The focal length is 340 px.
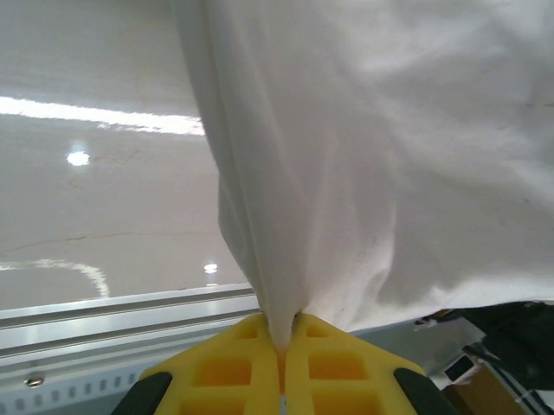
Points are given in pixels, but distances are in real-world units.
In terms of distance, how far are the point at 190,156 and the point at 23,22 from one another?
8.4cm

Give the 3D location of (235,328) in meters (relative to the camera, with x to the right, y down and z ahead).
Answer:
(-0.010, 0.029, 0.082)

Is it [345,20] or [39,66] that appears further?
[345,20]

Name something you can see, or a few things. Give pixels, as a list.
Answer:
- white t-shirt (363, 173)

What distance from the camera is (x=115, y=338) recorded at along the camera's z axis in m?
0.25

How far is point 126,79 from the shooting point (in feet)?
0.48

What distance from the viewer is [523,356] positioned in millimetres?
358

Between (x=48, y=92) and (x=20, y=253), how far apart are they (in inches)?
3.63

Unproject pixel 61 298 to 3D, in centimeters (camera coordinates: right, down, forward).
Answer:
(-13.2, 5.6, 20.7)

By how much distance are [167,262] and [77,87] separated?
121mm

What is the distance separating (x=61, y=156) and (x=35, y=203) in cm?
3.0

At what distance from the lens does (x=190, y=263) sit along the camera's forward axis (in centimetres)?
23.3

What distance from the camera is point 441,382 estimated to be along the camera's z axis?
74.1 cm

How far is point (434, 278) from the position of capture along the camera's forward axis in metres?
0.22

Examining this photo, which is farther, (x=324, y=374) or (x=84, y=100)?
(x=84, y=100)

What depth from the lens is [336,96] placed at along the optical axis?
175 mm

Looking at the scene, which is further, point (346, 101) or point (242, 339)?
point (346, 101)

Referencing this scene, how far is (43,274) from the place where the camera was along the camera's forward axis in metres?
0.19
